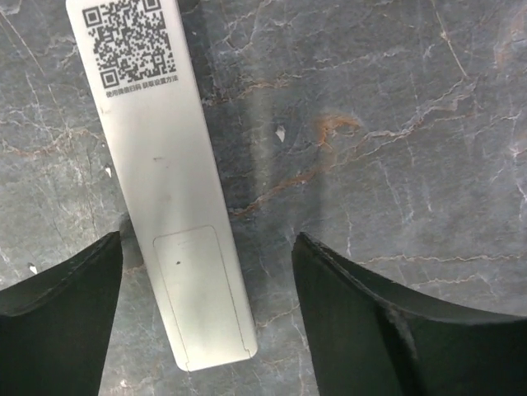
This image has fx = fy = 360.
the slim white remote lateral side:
left
